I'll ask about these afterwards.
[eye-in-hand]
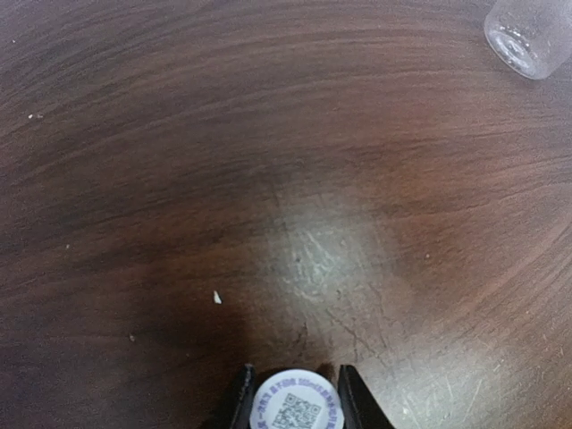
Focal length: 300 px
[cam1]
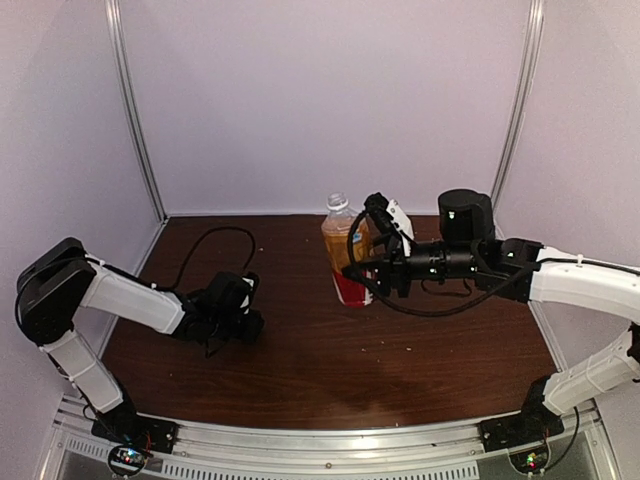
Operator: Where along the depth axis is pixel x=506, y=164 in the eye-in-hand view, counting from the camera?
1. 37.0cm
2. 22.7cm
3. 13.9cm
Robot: 3.
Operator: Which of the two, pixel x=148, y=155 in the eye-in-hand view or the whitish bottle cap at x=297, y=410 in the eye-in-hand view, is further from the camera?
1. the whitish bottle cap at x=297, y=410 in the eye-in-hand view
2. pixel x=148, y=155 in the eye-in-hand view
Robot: 2.
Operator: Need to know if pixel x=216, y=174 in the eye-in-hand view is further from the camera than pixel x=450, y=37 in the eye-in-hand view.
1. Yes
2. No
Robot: 2.
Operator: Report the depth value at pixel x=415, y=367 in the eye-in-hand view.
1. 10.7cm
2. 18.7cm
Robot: 1.
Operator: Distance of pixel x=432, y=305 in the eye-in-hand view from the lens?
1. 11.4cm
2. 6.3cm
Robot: 1.
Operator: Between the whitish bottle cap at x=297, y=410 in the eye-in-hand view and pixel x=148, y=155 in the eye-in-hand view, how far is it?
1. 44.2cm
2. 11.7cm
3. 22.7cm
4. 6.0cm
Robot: 2.
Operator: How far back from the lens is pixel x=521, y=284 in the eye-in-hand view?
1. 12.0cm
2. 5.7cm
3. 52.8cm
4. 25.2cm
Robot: 1.
